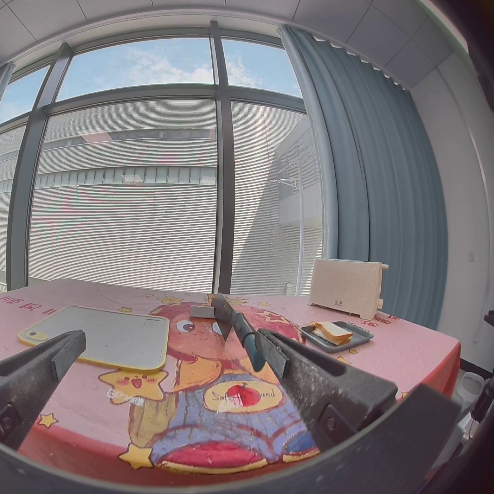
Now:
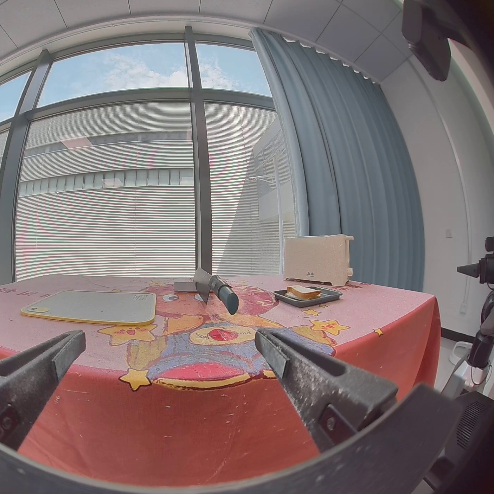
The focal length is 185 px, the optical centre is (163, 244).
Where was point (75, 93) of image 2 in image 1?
[94, 86]
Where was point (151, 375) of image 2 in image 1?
[154, 456]
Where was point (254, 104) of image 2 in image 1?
[281, 104]
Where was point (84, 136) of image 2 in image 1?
[105, 131]
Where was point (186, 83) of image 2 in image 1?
[211, 79]
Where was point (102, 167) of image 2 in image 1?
[122, 163]
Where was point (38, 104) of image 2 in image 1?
[57, 98]
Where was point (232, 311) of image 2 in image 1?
[258, 369]
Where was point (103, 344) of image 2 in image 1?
[104, 400]
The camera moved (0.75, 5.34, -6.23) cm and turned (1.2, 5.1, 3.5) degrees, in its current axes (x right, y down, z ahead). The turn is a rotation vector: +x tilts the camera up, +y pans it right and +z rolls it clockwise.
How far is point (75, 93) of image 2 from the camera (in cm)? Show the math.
In image 1: (94, 86)
Lens distortion: too large to triangulate
Depth ≈ 118.2 cm
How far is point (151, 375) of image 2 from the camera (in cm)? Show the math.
In image 1: (154, 456)
Lens distortion: too large to triangulate
Depth ≈ 15.9 cm
